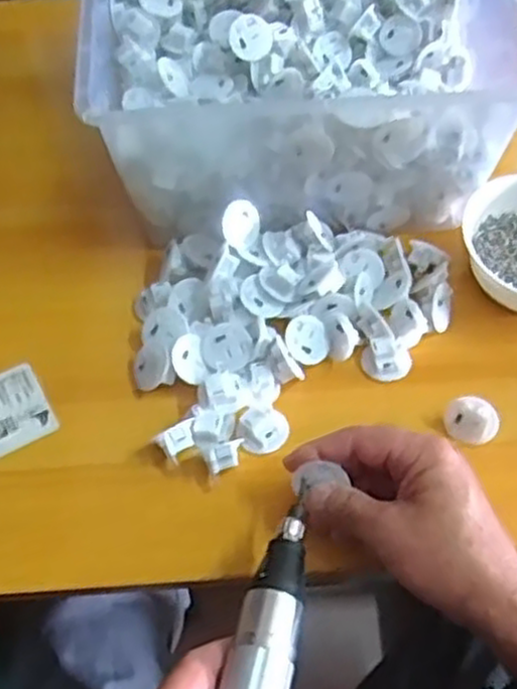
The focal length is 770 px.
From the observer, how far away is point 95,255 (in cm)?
60.3

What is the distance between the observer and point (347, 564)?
46.7cm

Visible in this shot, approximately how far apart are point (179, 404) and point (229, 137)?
0.607ft

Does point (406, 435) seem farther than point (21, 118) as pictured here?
No

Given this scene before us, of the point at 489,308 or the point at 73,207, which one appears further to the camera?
the point at 73,207

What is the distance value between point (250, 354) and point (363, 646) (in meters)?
0.51

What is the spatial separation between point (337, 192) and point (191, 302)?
0.13m

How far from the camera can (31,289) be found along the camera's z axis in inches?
22.89

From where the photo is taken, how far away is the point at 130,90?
56.4 cm

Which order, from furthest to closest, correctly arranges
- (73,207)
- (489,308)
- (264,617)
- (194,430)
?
(73,207)
(489,308)
(194,430)
(264,617)

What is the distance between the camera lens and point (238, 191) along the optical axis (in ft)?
1.76

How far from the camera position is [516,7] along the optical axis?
51.7cm

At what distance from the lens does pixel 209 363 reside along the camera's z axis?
0.51 m

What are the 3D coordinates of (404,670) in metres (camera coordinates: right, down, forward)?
(0.119, 0.265, 0.627)

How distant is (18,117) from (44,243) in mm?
135

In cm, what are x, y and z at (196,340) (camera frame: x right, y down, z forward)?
(-4.1, -0.2, 51.1)

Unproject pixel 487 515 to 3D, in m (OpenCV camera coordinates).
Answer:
(0.118, 0.088, 0.397)

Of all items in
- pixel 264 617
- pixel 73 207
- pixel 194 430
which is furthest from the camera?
pixel 73 207

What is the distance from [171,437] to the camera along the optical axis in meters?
0.47

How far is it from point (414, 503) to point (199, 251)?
0.25 meters

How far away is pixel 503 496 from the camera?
0.50 meters

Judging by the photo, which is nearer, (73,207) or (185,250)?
(185,250)

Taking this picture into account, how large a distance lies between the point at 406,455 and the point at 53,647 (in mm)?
320
